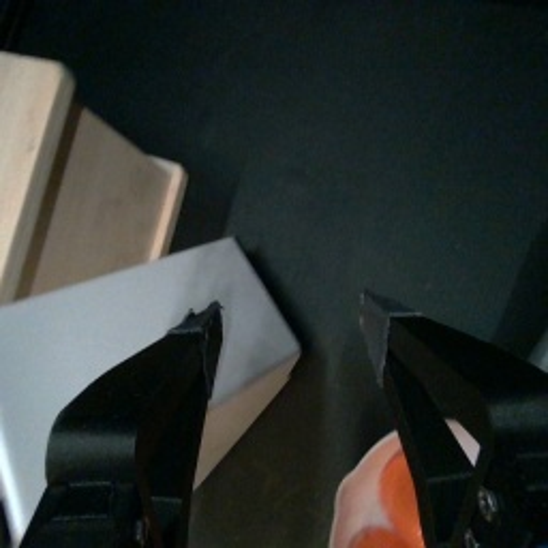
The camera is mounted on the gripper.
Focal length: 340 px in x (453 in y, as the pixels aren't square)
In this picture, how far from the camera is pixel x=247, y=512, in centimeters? 21.3 centimeters
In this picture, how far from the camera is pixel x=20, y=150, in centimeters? 17.8 centimeters
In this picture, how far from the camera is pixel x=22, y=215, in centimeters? 17.1 centimeters
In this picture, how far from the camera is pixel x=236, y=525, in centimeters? 21.5 centimeters
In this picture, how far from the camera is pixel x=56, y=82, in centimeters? 17.4 centimeters
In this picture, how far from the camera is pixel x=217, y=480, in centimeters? 22.3 centimeters
